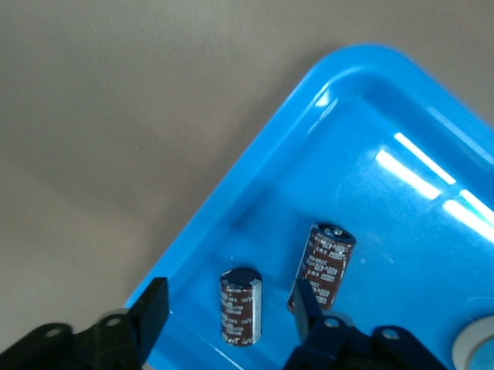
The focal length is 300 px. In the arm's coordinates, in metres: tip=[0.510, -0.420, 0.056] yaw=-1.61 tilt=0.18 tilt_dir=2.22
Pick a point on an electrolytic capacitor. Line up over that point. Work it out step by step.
Electrolytic capacitor: pixel (241, 284)
Where the gripper would land: (246, 256)
Gap right in the picture ~ -0.001 m
Gap up in the picture ~ -0.011 m
Picture right, in the arm's axes = (cos(yaw), sin(yaw)) = (cos(-1.61), sin(-1.61)) = (-0.039, -0.999)
Picture up, in the arm's axes = (-sin(yaw), cos(yaw)) = (0.999, -0.039)
Move = gap right * picture right + gap up * picture up = -0.001 * (-0.039, -0.999) + (-0.011) * (0.999, -0.039) = (-0.011, 0.001) m
Goal = tip + move = (0.510, -0.420) + (-0.011, 0.001) = (0.499, -0.419) m
Distance to move = sqrt((-0.011)**2 + 0.001**2) = 0.011 m
Lined up already (within 0.02 m)? 0.011 < 0.02, so yes
